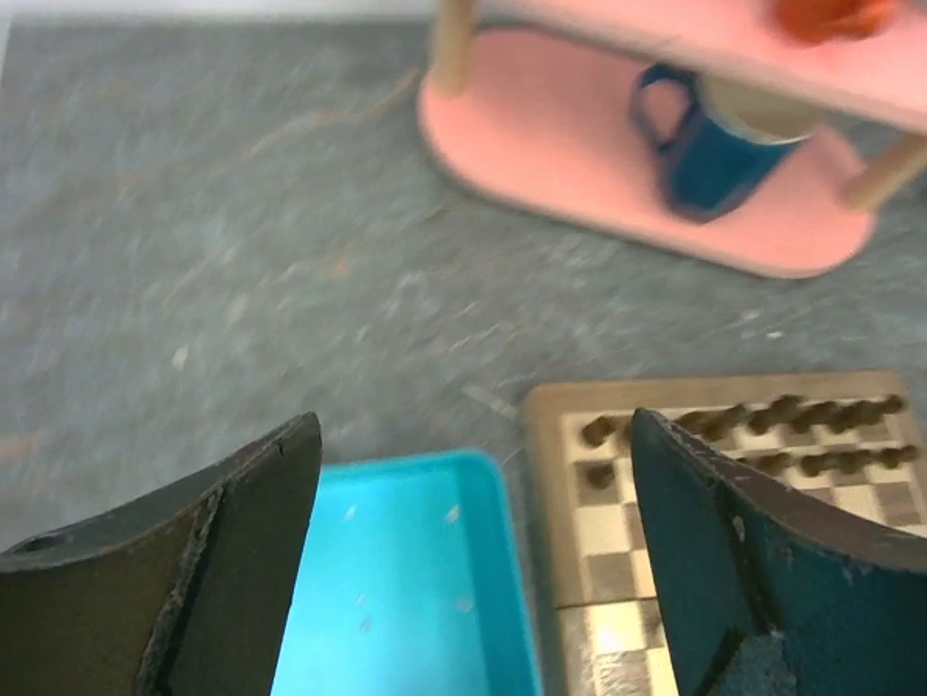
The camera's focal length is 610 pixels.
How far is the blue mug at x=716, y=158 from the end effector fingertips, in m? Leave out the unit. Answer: 0.339
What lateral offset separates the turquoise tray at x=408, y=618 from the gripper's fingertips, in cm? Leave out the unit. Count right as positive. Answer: -4.4
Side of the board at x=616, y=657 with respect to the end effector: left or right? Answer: right
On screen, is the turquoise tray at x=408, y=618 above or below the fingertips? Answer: below
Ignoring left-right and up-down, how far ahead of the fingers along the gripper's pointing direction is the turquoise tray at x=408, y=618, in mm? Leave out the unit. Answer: 34
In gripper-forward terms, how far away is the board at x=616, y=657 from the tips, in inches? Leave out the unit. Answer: 0.4
